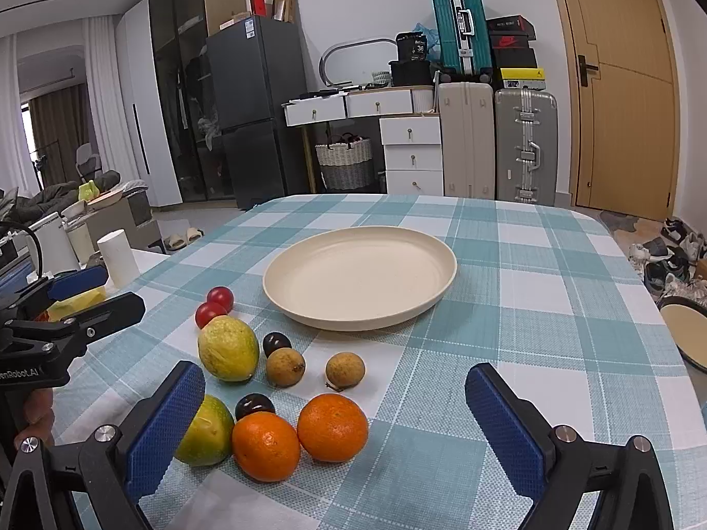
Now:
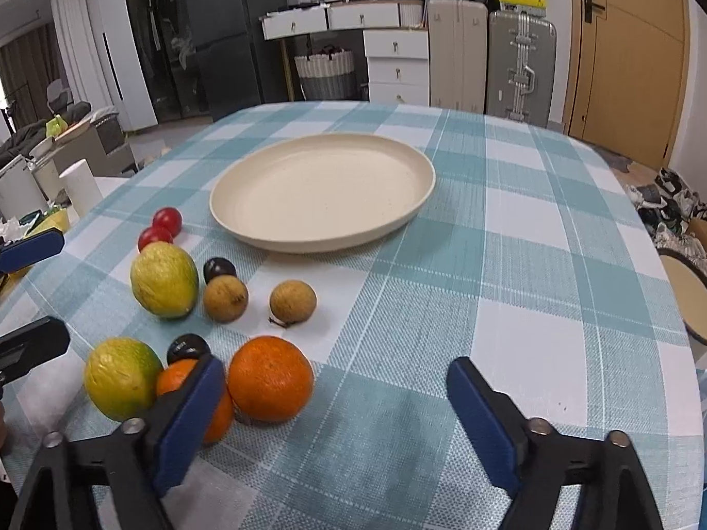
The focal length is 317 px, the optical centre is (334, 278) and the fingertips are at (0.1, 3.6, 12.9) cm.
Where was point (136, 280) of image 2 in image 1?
[206, 347]
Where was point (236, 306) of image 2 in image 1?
[296, 373]
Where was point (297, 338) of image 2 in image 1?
[352, 398]
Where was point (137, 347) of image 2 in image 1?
[214, 400]
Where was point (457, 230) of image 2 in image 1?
[476, 308]
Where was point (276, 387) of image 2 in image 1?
[342, 431]
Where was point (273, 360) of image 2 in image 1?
[339, 410]
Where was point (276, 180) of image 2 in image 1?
[318, 268]
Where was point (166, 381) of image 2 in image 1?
[242, 428]
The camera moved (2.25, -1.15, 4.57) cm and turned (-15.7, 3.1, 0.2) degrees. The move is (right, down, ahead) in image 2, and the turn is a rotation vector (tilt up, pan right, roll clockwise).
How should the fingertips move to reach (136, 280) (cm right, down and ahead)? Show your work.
Match in image 1: (206, 347)
Lens distortion: too large to triangulate
Depth ~ 19.0 cm
Right of the camera ~ -13.9 cm
Down from the camera ~ 0.2 cm
From the fingertips = (right, down, depth) - fingertips = (-13.9, 0.2, 19.0) - (0.1, 3.6, 12.9) = (-14.0, -3.4, 6.1) cm
Would closing now pinch that exact spot? no
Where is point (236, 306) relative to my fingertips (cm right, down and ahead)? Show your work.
Match in image 1: (296, 373)
Lens distortion: small
Corrected for the turn = (296, 373) rotated by (15.7, -3.1, -0.2) degrees = (281, 284)
Parallax in x = 281 - 236 = 45 px
Pixels from centre = 281 - 334 = -53 px
Depth = (focal length * move right - pixels from centre * move ahead) / parallax = (317 * 2.25 - (-53) * 4.57) / 45 = (713.25 - (-242.21)) / 45 = 955.46 / 45 = 21.2 cm
Right of the camera ~ -6.8 cm
Down from the camera ~ 1.9 cm
From the fingertips = (right, down, depth) - fingertips = (-6.8, 1.9, 21.2) - (0.1, 3.6, 12.9) = (-6.9, -1.7, 8.3) cm
Would closing now pinch that exact spot? no
